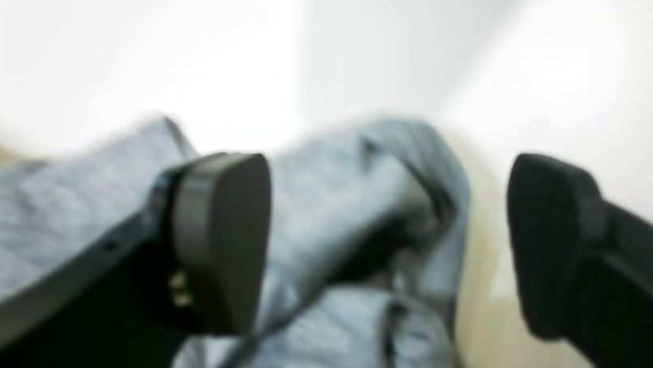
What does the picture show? A blurry close-up of rumpled greyish fabric on a light surface, with a dark gripper's fingers on either side.
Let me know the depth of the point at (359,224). 14.7 centimetres.
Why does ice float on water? Ice is less dense than liquid water because its molecules are spaced farther apart.
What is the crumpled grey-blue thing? A piece of cloth
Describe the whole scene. A crumpled piece of grey-blue fabric lies on a pale surface, seen up close and out of focus. Two dark gripper fingers reach in from the left and right sides. The background is mostly bright white, with a soft grey shadow near the top.
